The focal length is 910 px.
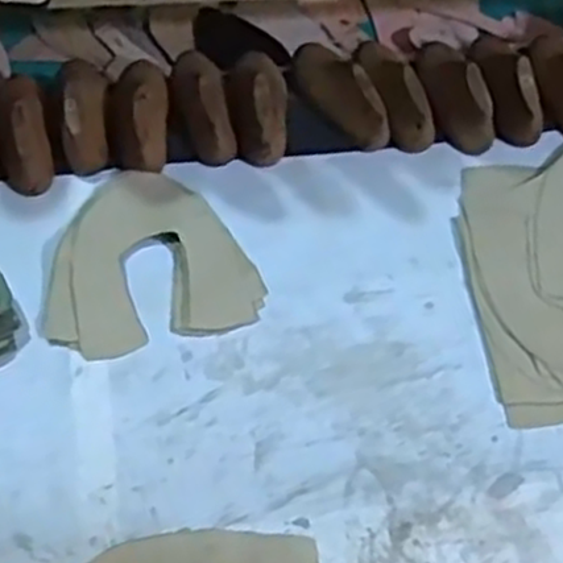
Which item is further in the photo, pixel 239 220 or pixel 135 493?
pixel 239 220

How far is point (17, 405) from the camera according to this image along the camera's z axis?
2.285ft

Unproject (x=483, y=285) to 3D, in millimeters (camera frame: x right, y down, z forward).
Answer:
(170, 4, 770)

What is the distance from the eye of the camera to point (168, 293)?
75.4 cm

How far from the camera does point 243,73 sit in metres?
0.880

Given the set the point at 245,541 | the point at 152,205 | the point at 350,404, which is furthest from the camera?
the point at 152,205

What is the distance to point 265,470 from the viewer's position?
67.3 cm

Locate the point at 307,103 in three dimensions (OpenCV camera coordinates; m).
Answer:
(0.025, -0.171, 0.894)

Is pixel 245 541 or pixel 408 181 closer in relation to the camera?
pixel 245 541

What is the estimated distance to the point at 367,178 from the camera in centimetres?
85.3

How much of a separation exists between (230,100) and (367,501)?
1.347ft

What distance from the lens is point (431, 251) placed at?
2.603ft

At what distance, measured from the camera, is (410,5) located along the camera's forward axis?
119.1 centimetres

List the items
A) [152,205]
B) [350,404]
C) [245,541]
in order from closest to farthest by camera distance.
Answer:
[245,541], [350,404], [152,205]

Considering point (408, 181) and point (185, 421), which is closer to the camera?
point (185, 421)

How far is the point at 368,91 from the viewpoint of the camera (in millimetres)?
836

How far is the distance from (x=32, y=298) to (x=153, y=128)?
0.192 metres

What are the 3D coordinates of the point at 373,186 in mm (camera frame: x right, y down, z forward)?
(84, -86, 844)

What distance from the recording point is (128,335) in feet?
2.407

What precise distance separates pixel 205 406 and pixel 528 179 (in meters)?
0.368

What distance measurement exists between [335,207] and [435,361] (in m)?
0.176

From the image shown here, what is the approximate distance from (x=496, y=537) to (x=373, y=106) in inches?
15.55

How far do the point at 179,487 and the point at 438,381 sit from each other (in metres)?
0.221
